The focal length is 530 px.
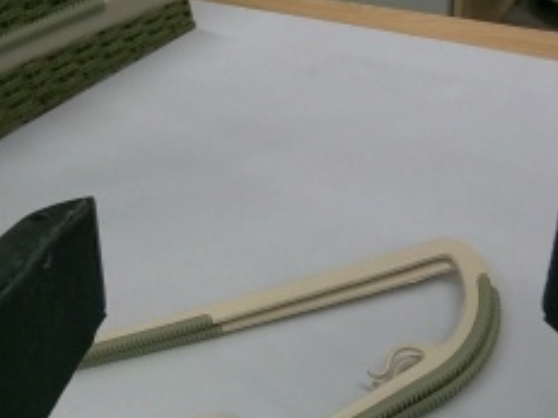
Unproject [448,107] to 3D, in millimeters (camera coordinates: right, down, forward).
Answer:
(123, -74, 378)

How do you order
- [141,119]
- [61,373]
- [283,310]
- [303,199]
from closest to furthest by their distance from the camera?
[61,373] → [283,310] → [303,199] → [141,119]

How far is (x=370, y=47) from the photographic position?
18.30 inches

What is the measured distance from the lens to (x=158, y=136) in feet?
1.315

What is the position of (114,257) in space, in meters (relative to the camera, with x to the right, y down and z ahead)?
(-0.097, 0.028, 0.310)

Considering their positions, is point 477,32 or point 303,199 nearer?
point 303,199

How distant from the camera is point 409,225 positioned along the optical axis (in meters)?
0.297

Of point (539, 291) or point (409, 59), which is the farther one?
point (409, 59)

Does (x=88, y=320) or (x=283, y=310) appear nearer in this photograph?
(x=88, y=320)

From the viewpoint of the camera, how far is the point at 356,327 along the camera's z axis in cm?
25.2

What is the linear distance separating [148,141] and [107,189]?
0.057 m

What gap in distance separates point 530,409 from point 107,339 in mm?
194

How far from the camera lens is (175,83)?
18.21 inches

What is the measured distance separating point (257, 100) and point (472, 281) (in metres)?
0.237

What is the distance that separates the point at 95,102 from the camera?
456 mm

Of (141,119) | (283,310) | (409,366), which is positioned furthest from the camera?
(141,119)

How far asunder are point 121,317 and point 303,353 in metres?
0.098

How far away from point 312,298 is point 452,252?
0.074 metres

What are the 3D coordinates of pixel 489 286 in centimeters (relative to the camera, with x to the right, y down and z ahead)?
(9.8, 3.6, 24.7)

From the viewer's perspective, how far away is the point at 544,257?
0.879 feet

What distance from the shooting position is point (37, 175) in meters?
0.383

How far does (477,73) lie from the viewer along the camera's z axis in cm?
40.7

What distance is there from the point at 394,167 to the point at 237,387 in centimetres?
17.2
